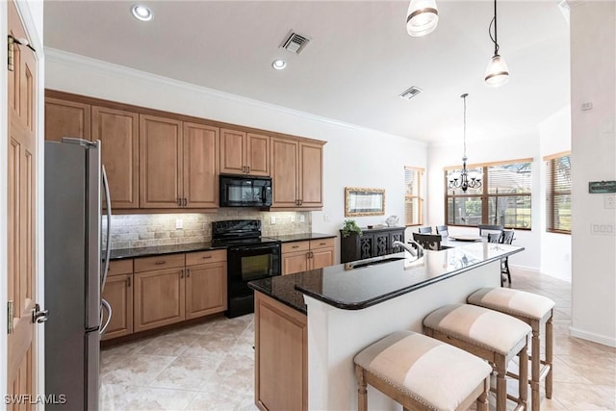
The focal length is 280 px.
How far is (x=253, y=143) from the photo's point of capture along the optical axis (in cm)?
390

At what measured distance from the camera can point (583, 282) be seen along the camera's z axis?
293 cm

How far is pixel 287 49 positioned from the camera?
3305 millimetres

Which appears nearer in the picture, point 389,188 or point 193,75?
point 193,75

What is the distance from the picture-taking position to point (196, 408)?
194 centimetres

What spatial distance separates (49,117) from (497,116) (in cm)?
693

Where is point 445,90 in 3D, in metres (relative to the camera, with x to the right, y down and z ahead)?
(2.31, -1.93, 4.71)

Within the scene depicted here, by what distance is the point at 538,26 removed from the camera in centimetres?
329

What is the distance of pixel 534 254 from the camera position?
5.92m

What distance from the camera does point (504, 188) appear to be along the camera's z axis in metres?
6.46

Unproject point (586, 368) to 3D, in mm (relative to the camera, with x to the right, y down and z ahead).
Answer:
(2360, 1378, 2375)

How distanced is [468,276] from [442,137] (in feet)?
18.4

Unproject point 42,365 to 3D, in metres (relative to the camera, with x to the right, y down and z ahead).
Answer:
(-1.35, 0.81, 1.42)

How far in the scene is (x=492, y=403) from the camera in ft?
6.44

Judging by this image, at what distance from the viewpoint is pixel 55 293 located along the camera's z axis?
158 centimetres

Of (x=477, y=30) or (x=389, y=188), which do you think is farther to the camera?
(x=389, y=188)

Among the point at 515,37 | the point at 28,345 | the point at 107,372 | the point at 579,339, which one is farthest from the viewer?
the point at 515,37

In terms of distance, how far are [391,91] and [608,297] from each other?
3.69 metres

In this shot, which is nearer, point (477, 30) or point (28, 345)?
point (28, 345)

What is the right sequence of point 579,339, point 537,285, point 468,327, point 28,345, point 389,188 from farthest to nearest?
point 389,188 → point 537,285 → point 579,339 → point 468,327 → point 28,345

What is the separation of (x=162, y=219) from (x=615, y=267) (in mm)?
4881

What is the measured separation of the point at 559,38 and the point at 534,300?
3.57 meters

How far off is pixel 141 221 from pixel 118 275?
0.80m
